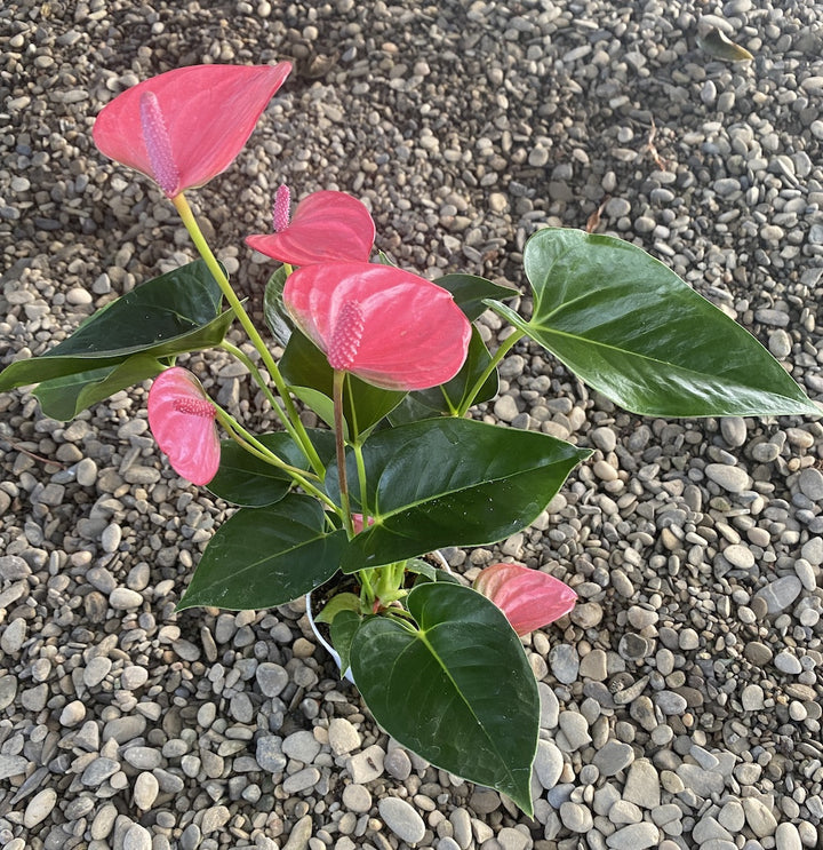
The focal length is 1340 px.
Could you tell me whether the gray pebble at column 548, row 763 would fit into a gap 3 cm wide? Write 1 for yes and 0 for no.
1

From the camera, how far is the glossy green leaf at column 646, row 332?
60.0 cm

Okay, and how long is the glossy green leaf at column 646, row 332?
14.6 cm

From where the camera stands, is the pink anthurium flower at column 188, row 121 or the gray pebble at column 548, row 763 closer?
The pink anthurium flower

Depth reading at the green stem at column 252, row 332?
57.5 cm

